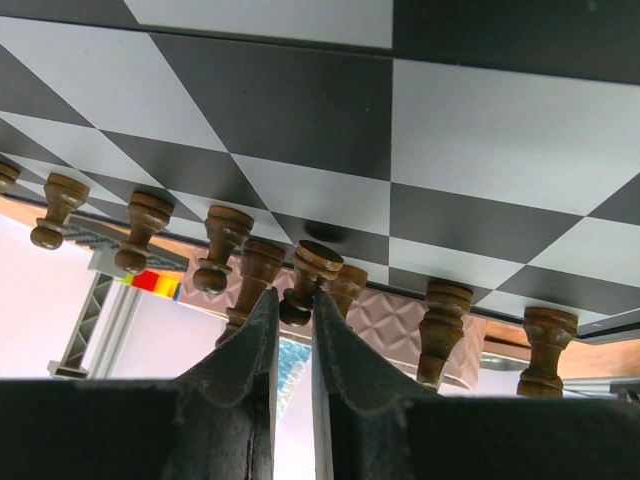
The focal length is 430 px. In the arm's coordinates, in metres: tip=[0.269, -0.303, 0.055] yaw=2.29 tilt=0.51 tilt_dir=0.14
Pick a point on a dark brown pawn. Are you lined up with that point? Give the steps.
Dark brown pawn: pixel (310, 276)
Going straight down, the gripper lands at: (313, 245)
Error right in the picture ≈ 0.003 m
Error up in the picture ≈ 0.014 m (measured parallel to the ground, though from here the point appears below the landing spot)
Picture right, in the arm's axes = (cos(yaw), sin(yaw)) = (cos(2.29), sin(2.29)) = (-0.659, 0.752)
Picture up, in the arm's axes = (-sin(yaw), cos(yaw)) = (-0.752, -0.659)
Move = error right * picture right + error up * picture up = 0.003 * (-0.659, 0.752) + 0.014 * (-0.752, -0.659) = (-0.013, -0.007) m
Target = tip + move = (0.269, -0.303) + (-0.013, -0.007) = (0.256, -0.310) m
Length of the move = sqrt((-0.013)^2 + (-0.007)^2) = 0.015 m
Lined up (within 0.02 m)? 0.015 < 0.02, so yes
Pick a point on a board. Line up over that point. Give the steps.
Board: pixel (489, 130)
Going straight down, the gripper lands at: (313, 245)
Error right in the picture ≈ 0.023 m
Error up in the picture ≈ 0.094 m
Picture right, in the arm's axes = (cos(yaw), sin(yaw)) = (cos(2.29), sin(2.29)) = (-0.659, 0.752)
Picture up, in the arm's axes = (-sin(yaw), cos(yaw)) = (-0.752, -0.659)
Move = error right * picture right + error up * picture up = 0.023 * (-0.659, 0.752) + 0.094 * (-0.752, -0.659) = (-0.086, -0.045) m
Target = tip + move = (0.269, -0.303) + (-0.086, -0.045) = (0.183, -0.348) m
Length of the move = sqrt((-0.086)^2 + (-0.045)^2) = 0.097 m
Lined up already (within 0.02 m)? 0.097 >= 0.02, so no
